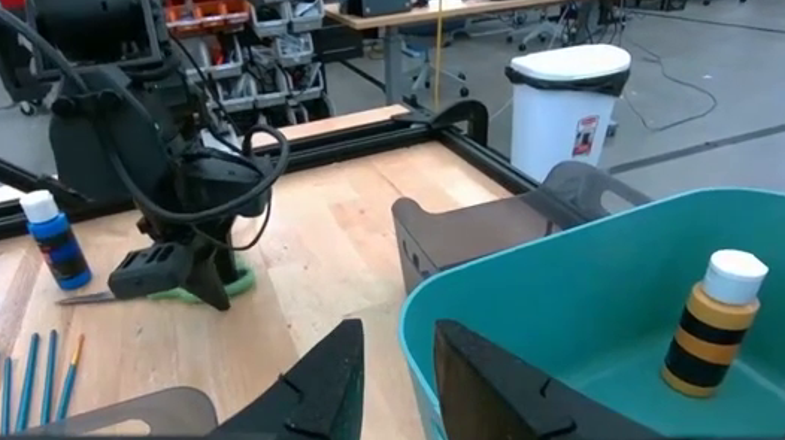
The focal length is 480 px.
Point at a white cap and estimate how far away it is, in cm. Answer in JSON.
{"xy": [737, 272], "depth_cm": 26.8}
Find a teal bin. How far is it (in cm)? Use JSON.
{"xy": [575, 299], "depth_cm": 30.8}
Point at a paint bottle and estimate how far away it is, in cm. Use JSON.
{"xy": [721, 310], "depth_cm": 27.9}
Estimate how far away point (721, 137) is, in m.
2.56
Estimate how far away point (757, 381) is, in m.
0.32
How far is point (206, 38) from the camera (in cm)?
204.2
